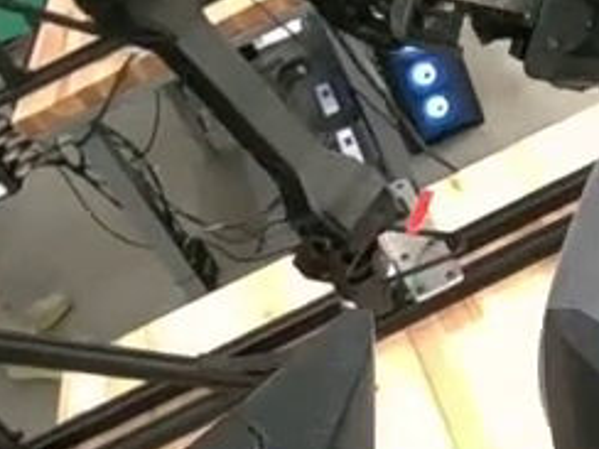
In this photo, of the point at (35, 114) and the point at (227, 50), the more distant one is the point at (35, 114).
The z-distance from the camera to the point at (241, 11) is 160.6 centimetres.
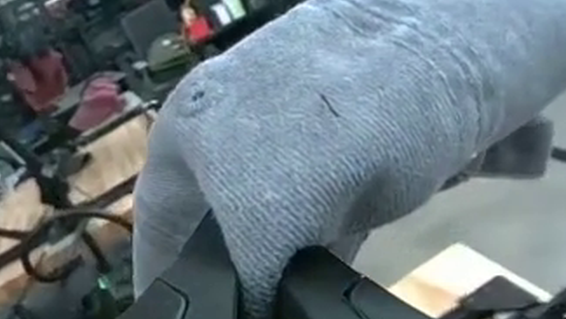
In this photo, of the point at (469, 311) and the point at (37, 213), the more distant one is the point at (37, 213).
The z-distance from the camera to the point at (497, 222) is 226.6 centimetres.
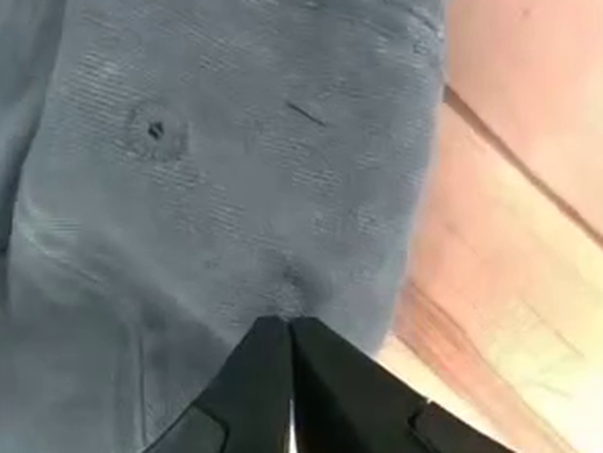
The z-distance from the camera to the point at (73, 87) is 13.0 centimetres.
